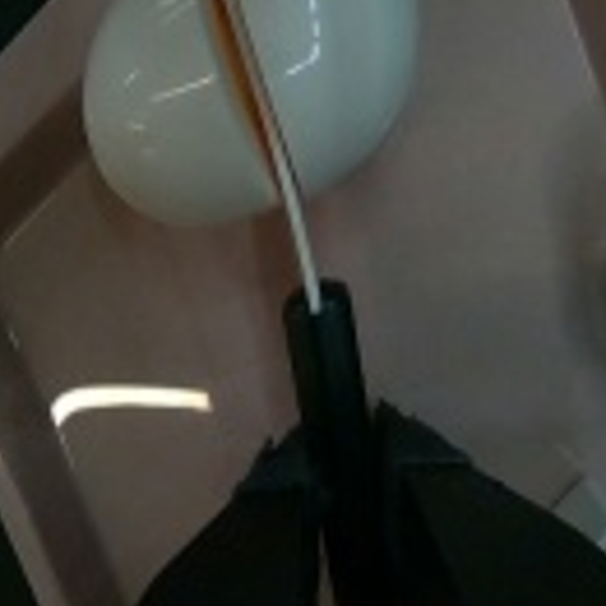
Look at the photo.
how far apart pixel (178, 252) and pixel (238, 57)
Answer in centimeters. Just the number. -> 4.4
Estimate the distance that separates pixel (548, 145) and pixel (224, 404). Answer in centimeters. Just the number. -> 7.4
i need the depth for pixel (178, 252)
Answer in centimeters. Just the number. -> 15.0
